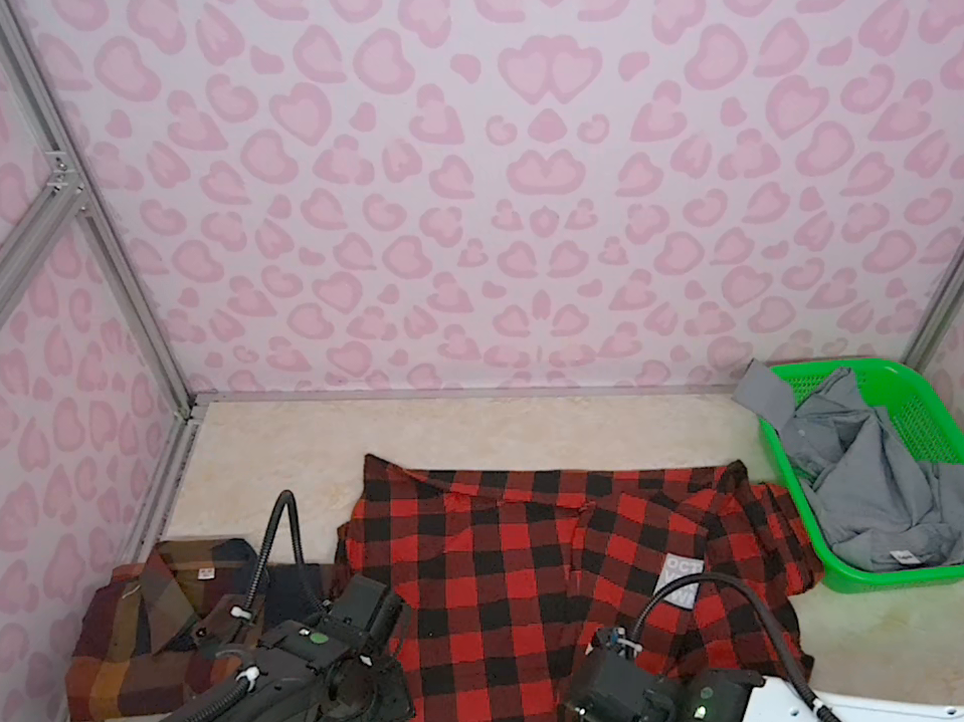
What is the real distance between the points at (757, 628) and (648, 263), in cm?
52.5
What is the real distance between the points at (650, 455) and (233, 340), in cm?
67.5
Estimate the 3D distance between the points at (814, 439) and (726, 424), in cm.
13.4
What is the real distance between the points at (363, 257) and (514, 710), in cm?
64.8
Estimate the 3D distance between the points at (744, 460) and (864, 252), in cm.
33.9
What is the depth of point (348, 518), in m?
1.063
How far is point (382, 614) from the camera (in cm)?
72.6
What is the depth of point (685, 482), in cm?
110.6
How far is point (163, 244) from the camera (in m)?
1.049
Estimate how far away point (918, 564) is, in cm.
97.5
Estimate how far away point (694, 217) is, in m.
1.032
